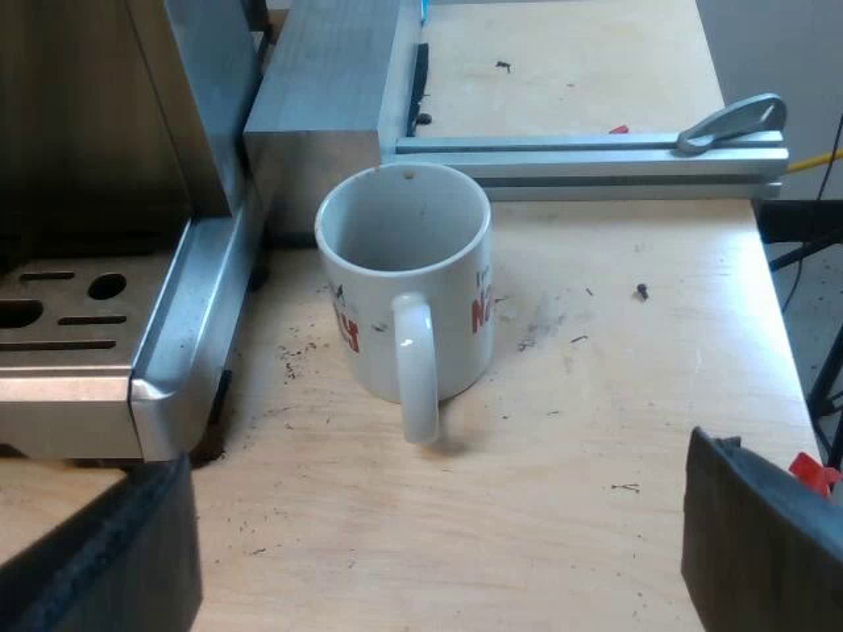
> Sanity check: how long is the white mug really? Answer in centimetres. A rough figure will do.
about 14 cm
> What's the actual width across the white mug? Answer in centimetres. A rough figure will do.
about 8 cm
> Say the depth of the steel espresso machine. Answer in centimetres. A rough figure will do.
about 39 cm
